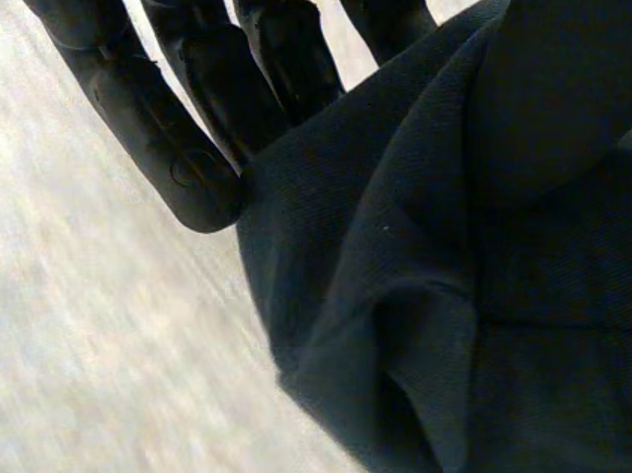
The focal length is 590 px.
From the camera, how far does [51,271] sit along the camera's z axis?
1.836 feet

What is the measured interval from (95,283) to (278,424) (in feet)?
0.78

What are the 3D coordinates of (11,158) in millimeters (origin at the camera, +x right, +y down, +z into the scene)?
(-279, -72, 554)

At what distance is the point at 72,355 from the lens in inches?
22.05

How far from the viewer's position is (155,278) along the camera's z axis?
59.4 cm

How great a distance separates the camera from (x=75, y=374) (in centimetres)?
56.0

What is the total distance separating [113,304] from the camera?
578mm

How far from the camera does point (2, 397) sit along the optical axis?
536 millimetres

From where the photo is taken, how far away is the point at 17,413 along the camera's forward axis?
539mm

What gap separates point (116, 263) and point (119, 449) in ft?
0.58

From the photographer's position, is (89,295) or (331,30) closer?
(89,295)

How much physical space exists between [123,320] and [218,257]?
4.37 inches

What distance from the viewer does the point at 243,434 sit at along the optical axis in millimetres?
615

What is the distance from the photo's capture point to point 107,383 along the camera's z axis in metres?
0.57

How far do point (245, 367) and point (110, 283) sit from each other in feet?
0.53

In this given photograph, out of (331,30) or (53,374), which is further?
(331,30)

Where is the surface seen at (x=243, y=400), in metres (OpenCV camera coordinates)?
(-0.074, 0.170, 0.618)

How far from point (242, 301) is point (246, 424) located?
12.7cm

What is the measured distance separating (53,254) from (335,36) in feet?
1.30

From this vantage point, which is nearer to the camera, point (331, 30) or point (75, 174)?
point (75, 174)

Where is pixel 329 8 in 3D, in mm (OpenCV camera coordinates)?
(17, -273, 701)
